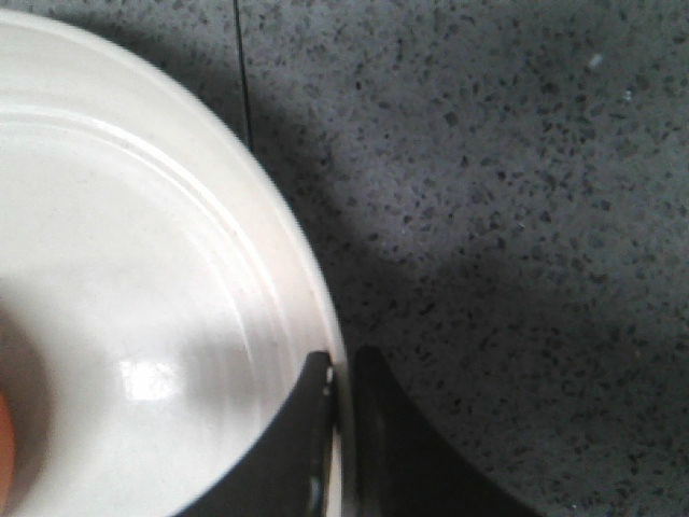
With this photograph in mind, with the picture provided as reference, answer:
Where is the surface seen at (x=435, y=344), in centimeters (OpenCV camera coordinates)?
(2.4, 2.5, 13.7)

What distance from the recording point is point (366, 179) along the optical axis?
138 millimetres

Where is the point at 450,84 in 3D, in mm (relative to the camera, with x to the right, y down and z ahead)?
(28, -41, 135)

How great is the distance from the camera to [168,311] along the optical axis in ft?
0.457

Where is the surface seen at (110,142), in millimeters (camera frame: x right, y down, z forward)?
(-60, -27, 139)

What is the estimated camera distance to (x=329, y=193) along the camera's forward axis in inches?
5.47

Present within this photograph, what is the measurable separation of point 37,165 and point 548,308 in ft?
0.450

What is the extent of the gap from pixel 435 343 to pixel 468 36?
0.078m

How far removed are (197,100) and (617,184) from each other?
4.12 inches

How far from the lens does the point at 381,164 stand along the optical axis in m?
0.137

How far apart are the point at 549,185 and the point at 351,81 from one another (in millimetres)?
57

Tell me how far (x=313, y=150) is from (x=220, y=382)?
0.066 metres

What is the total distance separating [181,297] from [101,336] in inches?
0.96

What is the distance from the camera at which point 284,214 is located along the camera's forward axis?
127 millimetres

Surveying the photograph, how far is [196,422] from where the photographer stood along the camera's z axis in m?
0.140

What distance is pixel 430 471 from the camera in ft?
0.229

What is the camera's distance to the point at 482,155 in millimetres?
135

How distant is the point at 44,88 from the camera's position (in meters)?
0.137
